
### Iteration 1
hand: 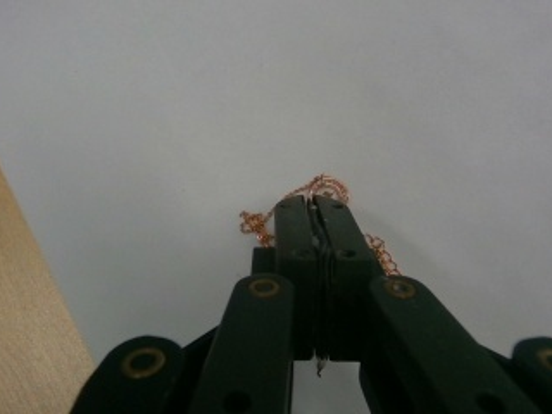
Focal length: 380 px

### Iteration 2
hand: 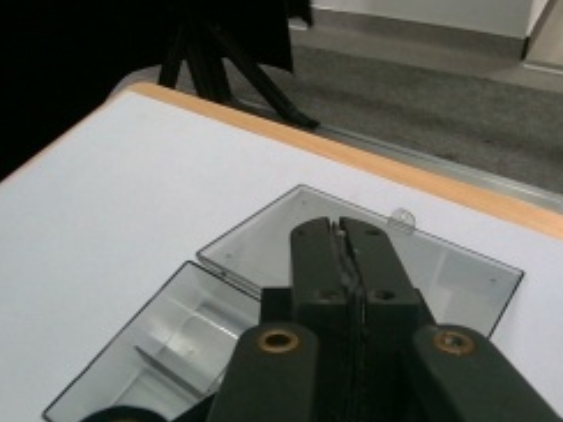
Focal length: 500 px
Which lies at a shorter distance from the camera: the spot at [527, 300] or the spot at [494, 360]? The spot at [494, 360] is in front.
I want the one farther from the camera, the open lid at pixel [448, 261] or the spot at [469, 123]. The spot at [469, 123] is farther.
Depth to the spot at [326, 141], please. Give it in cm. Estimated at 48.2 cm.
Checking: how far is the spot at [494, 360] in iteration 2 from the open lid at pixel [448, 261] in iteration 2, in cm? Around 29.2 cm.
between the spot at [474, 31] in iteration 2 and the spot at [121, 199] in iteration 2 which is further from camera Farther: the spot at [474, 31] in iteration 2
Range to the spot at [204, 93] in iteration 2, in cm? Depth: 160.8 cm.
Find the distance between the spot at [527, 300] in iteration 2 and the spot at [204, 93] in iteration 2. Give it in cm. About 141.9 cm apart.
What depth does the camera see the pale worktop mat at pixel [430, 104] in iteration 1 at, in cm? Roughly 12.9 cm from the viewpoint.
